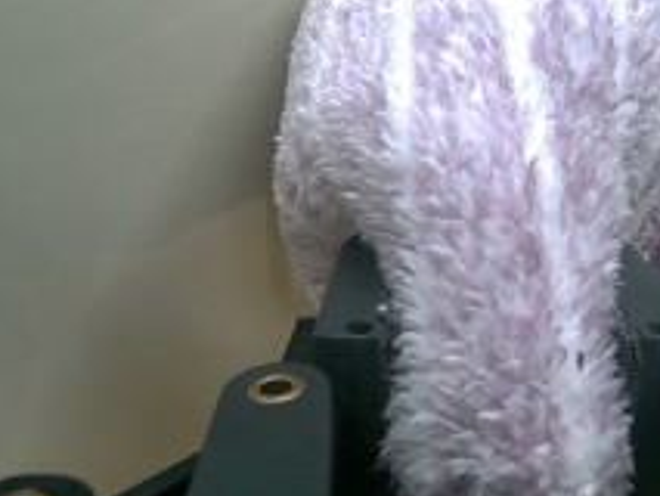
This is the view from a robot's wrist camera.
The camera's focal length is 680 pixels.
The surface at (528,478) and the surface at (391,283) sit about 0.029m from each other.
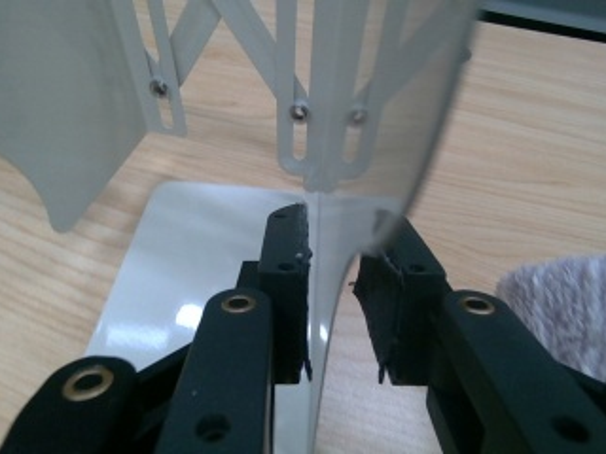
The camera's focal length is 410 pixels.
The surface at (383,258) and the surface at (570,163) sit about 0.224m from each other.
